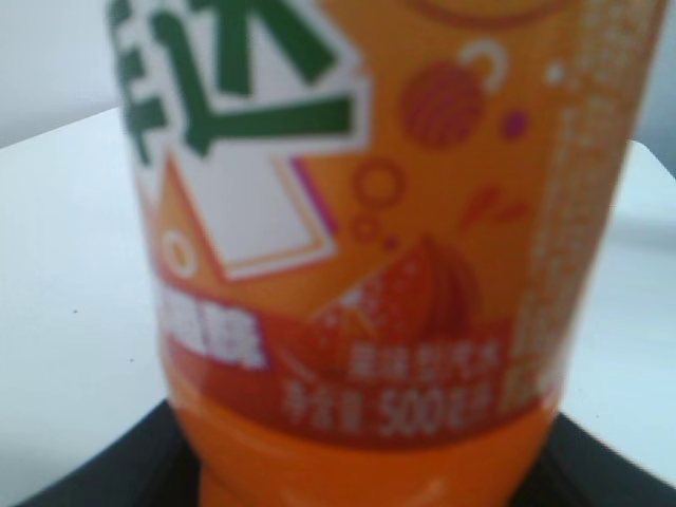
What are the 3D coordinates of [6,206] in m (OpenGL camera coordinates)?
(-0.278, 0.025, -0.440)

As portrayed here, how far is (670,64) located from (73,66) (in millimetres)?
698

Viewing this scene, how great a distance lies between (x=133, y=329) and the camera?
32.7 centimetres

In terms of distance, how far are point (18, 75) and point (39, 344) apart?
378mm

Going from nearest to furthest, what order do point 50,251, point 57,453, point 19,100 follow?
point 57,453
point 50,251
point 19,100

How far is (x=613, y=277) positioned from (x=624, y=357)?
90 mm

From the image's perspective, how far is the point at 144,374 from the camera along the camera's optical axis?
298 mm

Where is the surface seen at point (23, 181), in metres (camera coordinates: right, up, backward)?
(-0.287, 0.050, -0.479)

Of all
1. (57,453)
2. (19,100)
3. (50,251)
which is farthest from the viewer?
(19,100)

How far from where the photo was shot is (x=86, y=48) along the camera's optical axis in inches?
23.64

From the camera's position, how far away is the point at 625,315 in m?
0.358

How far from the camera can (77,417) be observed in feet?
0.888

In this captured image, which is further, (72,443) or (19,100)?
(19,100)

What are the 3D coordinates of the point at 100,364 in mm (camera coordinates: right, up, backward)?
(-137, -74, -302)

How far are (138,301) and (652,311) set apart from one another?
13.76 inches

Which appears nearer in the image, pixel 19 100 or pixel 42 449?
pixel 42 449

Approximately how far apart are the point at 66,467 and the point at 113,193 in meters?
0.275

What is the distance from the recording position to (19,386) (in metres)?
0.285

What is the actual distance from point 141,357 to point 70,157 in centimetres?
30.6

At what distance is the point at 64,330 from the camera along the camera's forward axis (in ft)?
1.063

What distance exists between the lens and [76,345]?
31.3cm

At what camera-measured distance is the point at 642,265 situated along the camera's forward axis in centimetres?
40.9

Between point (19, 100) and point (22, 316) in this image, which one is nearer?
point (22, 316)
